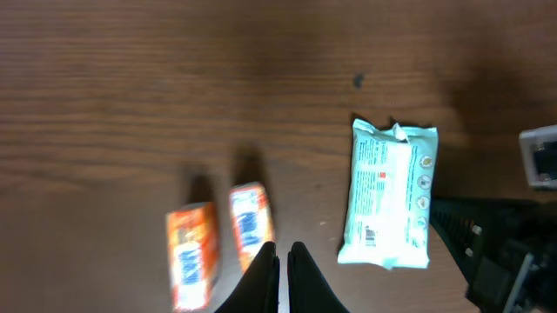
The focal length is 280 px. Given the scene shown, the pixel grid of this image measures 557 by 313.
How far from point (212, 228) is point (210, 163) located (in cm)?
6.1

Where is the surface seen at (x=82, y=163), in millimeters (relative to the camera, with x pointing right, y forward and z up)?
(-181, 255, -6)

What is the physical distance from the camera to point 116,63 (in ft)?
0.856

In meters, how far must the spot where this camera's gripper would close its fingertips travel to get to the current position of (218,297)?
0.200

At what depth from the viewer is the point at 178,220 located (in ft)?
0.688

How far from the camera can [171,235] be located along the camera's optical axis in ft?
0.685

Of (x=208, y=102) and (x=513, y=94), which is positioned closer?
(x=208, y=102)

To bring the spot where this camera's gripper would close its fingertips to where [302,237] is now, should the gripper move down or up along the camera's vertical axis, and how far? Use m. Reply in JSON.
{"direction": "down", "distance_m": 0.043}

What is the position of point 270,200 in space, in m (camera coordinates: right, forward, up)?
(-0.010, 0.267, -0.041)

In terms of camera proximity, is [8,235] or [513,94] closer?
[8,235]

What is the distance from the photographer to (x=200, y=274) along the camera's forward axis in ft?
0.685

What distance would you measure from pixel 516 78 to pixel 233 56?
29.2 cm

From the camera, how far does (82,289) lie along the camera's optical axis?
0.251m

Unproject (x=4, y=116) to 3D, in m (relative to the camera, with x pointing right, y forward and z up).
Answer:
(-0.248, 0.251, 0.036)

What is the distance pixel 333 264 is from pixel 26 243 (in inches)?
10.97

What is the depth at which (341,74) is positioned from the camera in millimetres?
278

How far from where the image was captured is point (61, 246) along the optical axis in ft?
0.824

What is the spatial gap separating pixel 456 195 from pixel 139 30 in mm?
348

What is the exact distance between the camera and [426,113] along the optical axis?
0.283 metres

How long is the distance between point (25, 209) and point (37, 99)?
100 millimetres

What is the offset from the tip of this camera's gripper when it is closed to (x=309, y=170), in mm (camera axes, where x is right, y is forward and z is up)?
(28, 176, 20)

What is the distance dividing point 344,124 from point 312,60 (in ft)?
0.230

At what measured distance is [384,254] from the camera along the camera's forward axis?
0.263 m

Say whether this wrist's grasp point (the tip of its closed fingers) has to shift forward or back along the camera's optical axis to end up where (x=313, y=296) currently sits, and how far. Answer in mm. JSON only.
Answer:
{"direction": "back", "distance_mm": 35}
